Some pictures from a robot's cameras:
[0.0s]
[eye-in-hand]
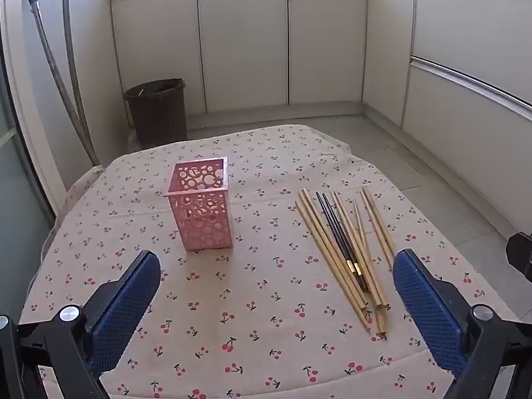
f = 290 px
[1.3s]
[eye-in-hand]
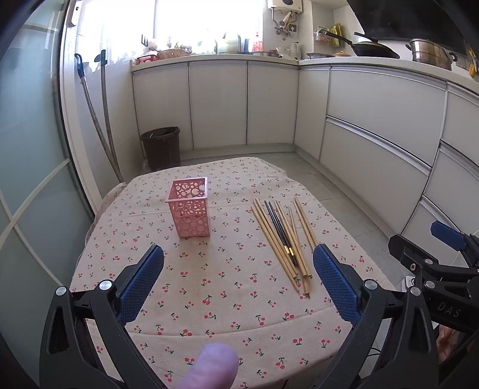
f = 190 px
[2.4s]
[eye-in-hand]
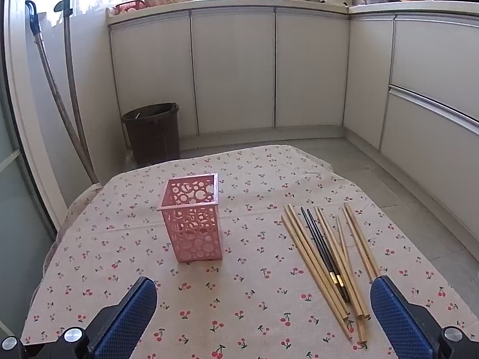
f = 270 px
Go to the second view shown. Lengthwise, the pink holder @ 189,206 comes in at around 12.4 cm.
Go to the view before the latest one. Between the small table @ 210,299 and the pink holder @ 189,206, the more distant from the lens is the pink holder.
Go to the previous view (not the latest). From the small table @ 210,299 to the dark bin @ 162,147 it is 94.7 cm.
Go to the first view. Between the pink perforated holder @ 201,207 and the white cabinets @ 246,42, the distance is 108.1 cm.
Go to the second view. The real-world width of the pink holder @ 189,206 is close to 7.0 cm.
